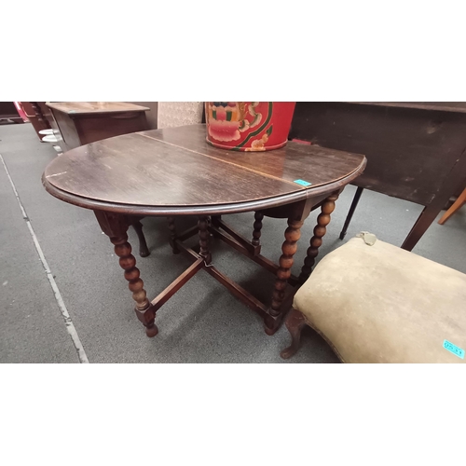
Give me the range from the camera to the oval table top at <193, 175>.
[A] 417mm
[B] 200mm
[C] 867mm
Answer: C
